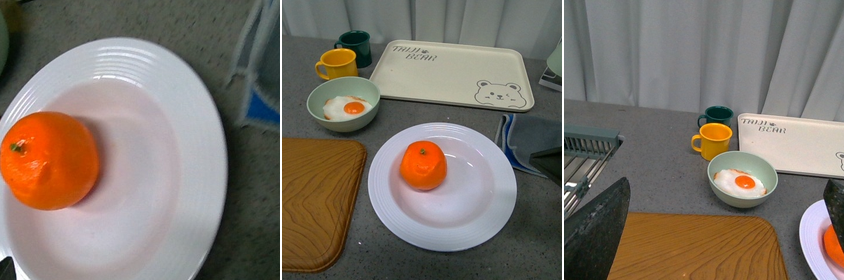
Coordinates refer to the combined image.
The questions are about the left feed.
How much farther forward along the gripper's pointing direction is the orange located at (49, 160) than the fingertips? 133 millimetres.
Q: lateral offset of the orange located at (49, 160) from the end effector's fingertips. 56 millimetres to the left.
